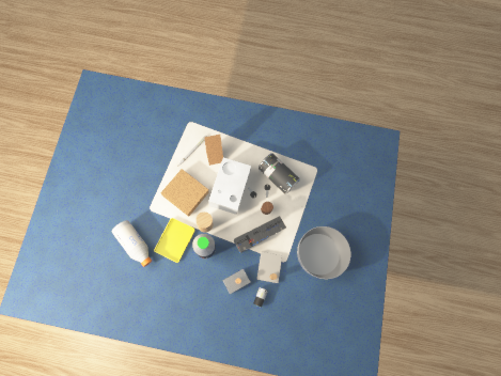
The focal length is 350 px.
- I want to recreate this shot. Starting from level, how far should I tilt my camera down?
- 74 degrees
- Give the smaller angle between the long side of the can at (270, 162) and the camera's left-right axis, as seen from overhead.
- 45 degrees
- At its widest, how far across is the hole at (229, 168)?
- 4 cm
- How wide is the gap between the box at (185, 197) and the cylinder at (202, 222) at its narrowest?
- 3 cm
